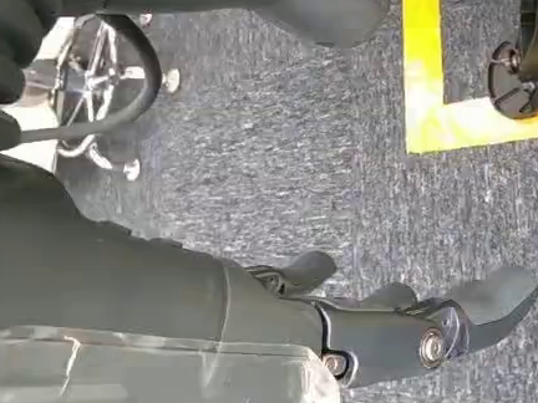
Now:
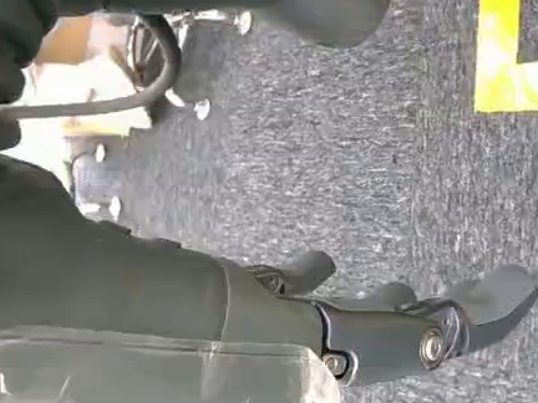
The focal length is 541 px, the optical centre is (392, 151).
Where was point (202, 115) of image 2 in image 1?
[132, 175]
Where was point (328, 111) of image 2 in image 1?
[263, 163]
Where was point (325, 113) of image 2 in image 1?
[261, 165]
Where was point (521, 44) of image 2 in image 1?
[446, 86]
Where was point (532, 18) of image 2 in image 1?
[454, 61]
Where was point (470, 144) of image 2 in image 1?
[405, 185]
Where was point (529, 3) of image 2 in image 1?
[451, 47]
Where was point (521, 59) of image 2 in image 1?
[447, 100]
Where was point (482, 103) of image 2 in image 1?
[414, 145]
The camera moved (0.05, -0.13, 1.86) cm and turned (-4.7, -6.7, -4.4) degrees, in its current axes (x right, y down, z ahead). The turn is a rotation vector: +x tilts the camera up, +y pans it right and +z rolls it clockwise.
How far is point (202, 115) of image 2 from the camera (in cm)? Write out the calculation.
Match in image 1: (132, 175)
Lens distortion: small
Corrected for the turn = (132, 175) rotated by (4.7, 6.7, 4.4) degrees = (206, 114)
Parallax in x = 206 - 202 = 4 px, too small to triangulate
Estimated depth ≈ 123.3 cm
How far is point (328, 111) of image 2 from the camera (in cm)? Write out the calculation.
Match in image 1: (263, 163)
Lens distortion: small
Corrected for the turn = (263, 163) rotated by (4.7, 6.7, 4.4) degrees = (329, 111)
Parallax in x = 329 - 328 = 1 px, too small to triangulate
Estimated depth ≈ 95.7 cm
